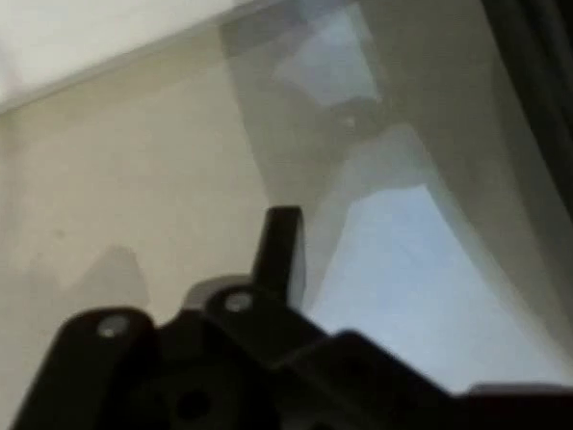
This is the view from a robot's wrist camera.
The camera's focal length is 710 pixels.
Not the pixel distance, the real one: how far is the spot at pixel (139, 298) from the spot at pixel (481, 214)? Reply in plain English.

The distance from the spot at pixel (139, 298) to the spot at pixel (481, 214) is 17.0 centimeters.

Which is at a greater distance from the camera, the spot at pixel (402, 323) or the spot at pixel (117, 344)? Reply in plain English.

Of the pair the spot at pixel (402, 323) and the spot at pixel (117, 344), the one farther out is the spot at pixel (402, 323).

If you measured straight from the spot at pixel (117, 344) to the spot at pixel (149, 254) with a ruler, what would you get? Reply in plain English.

The real-world distance between the spot at pixel (117, 344) and the spot at pixel (149, 254) is approximately 13.8 centimeters.

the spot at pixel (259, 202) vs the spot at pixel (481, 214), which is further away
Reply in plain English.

Of the spot at pixel (259, 202) and the spot at pixel (481, 214), the one sitting further away is the spot at pixel (481, 214).

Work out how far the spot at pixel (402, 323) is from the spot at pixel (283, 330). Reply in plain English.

As the crow flies, the spot at pixel (402, 323) to the spot at pixel (283, 330) is 18.7 centimeters.

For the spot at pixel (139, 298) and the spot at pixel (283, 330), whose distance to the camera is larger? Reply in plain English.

Comparing the spot at pixel (283, 330) and the spot at pixel (139, 298), the more distant object is the spot at pixel (139, 298).

